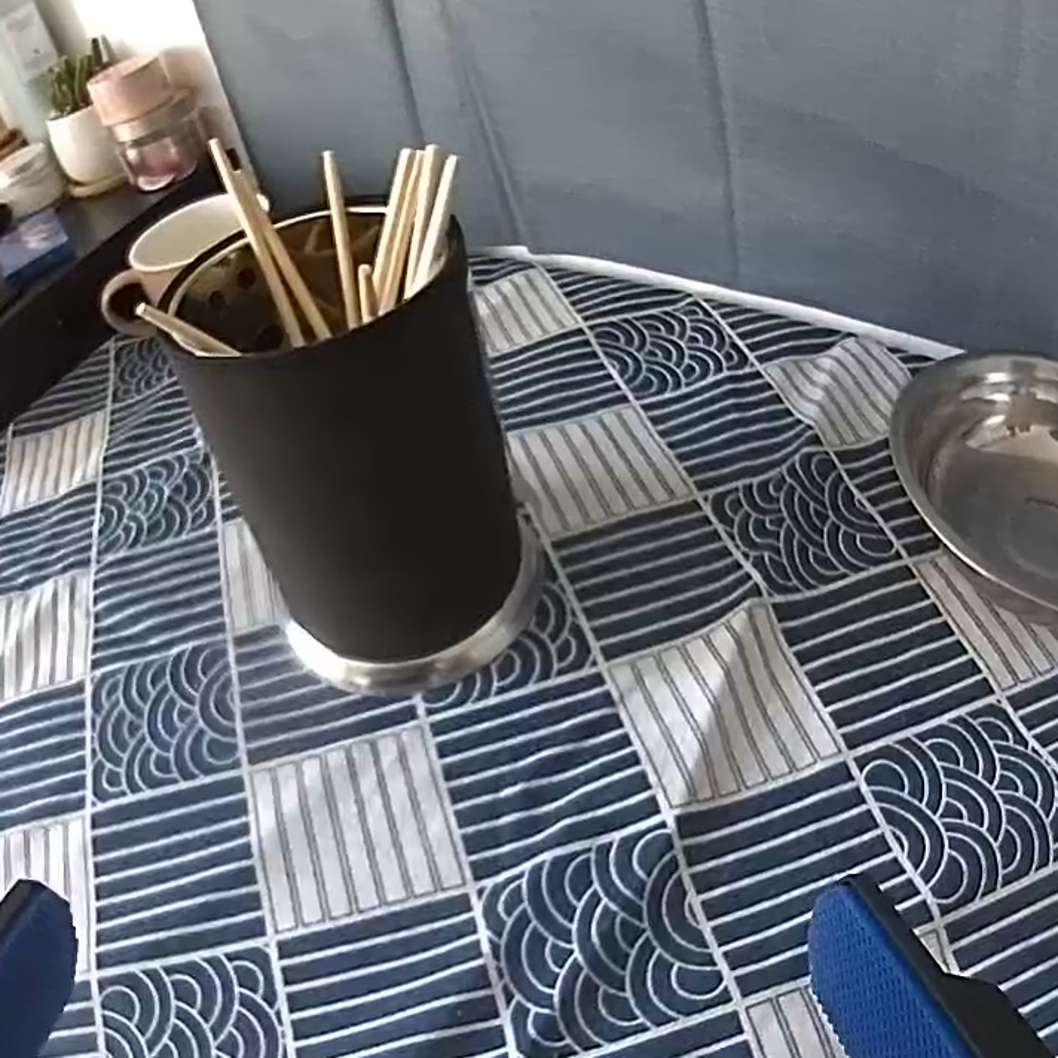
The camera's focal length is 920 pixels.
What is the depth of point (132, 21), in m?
0.576
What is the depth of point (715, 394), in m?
0.446
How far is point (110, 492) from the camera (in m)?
0.502
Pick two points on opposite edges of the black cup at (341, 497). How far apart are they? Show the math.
Physical size ≈ 9.7 cm
Endpoints: (254, 536), (499, 429)
Size in the image = √((499 - 254)² + (536 - 429)²) = 267 px
